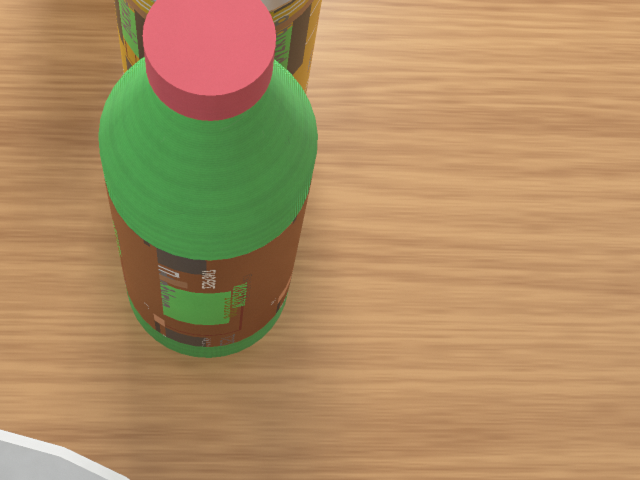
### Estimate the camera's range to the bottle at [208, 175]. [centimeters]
30.4 centimetres

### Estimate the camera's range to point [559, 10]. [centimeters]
49.6 centimetres

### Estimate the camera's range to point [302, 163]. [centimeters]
32.3 centimetres

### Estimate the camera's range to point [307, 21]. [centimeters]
37.7 centimetres

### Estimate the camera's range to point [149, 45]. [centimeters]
27.7 centimetres

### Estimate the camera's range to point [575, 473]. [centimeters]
43.2 centimetres

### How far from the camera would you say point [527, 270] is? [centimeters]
45.6 centimetres

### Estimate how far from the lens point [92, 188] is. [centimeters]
45.2 centimetres

